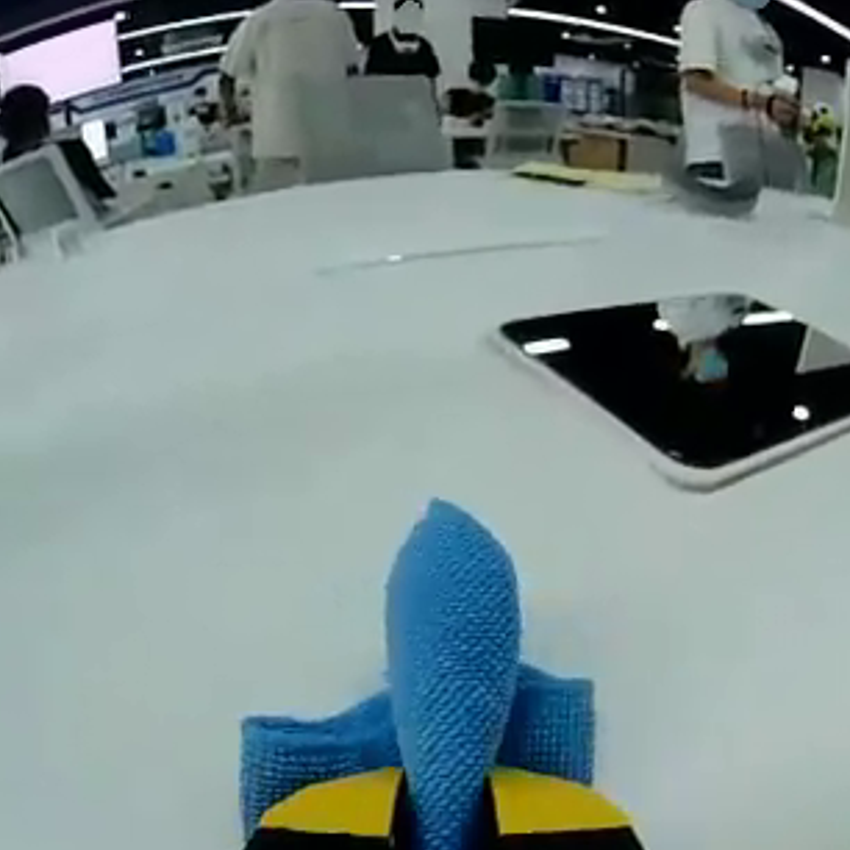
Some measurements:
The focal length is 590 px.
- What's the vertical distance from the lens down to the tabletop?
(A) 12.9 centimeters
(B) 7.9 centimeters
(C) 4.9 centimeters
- A
